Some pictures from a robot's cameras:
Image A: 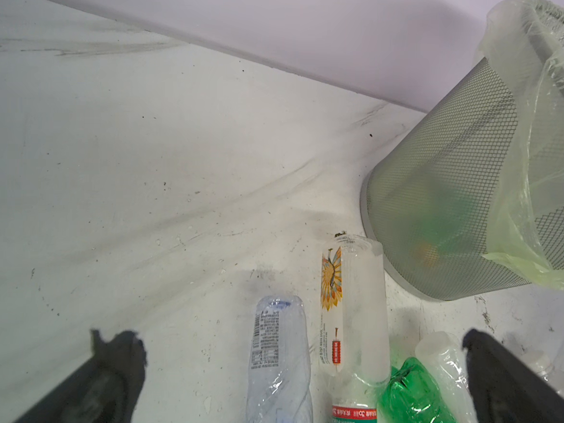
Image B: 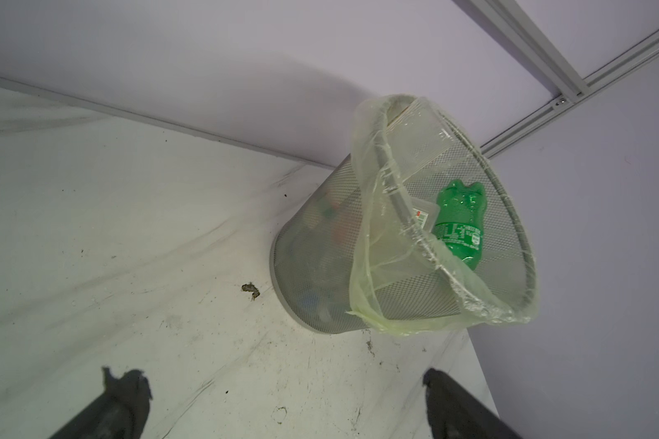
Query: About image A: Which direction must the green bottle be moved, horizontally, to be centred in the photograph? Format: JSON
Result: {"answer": "left"}
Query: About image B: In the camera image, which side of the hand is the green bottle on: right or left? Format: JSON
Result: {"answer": "right"}
